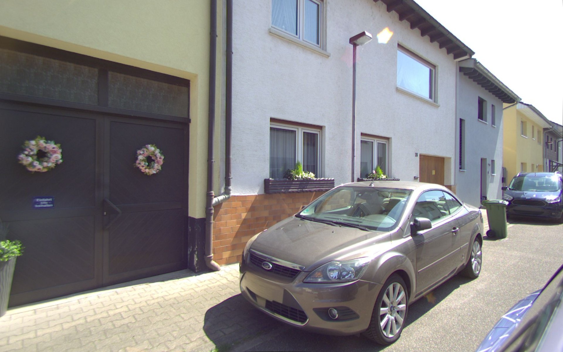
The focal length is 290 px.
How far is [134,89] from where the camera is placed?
15.3 feet

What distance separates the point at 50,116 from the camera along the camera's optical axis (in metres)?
3.53

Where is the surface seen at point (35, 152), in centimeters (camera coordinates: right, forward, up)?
(-283, 340, 22)

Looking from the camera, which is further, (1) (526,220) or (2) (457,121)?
(2) (457,121)

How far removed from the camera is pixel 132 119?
4158mm

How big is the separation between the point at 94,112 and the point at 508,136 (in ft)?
74.4

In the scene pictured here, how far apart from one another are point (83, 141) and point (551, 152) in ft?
120

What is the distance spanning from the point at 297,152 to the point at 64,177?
4002mm

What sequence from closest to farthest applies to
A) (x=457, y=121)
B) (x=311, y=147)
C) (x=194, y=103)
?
(x=194, y=103) < (x=311, y=147) < (x=457, y=121)

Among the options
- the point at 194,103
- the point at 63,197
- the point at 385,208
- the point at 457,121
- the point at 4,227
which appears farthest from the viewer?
the point at 457,121

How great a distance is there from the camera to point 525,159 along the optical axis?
19.2m

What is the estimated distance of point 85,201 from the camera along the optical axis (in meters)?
3.78

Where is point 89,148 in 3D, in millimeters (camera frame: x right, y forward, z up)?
(-2449, 3782, 303)

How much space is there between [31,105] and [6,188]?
96 centimetres

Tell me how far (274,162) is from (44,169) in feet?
12.3

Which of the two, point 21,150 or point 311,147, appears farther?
point 311,147

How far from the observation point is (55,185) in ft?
11.7

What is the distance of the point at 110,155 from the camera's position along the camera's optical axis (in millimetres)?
3957

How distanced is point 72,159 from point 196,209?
5.72 feet

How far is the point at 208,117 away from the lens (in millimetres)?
4626

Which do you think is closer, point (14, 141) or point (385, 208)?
point (14, 141)

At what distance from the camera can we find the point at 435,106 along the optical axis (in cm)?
1021

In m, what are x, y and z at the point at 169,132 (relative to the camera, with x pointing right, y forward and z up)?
(-1.68, 4.50, 0.60)
